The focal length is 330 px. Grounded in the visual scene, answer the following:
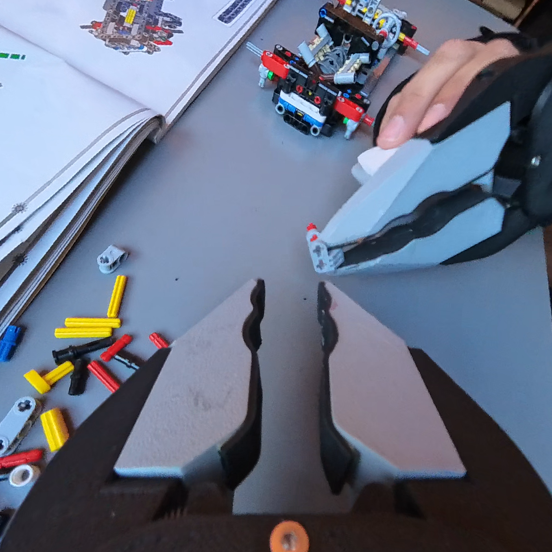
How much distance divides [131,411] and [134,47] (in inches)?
11.30

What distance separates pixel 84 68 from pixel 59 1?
7.1 centimetres

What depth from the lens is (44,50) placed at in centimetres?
22.8

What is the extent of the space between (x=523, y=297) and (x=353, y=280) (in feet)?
0.489

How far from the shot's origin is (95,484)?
0.192 feet

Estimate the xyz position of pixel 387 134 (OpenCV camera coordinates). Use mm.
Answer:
(58, -72, 177)

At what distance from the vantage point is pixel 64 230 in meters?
0.177

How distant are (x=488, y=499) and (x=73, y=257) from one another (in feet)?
0.653

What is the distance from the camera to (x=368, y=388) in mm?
78

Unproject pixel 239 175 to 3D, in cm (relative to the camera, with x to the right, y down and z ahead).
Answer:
(-2.5, -6.7, 24.0)

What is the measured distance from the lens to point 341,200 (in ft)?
0.832

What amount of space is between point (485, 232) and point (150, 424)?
183 millimetres

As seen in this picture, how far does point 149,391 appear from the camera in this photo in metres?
0.080

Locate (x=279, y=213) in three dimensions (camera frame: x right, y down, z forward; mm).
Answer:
(3, -41, 232)

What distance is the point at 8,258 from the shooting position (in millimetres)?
158

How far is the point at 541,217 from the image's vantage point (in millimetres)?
181

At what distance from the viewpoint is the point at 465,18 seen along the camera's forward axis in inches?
19.55
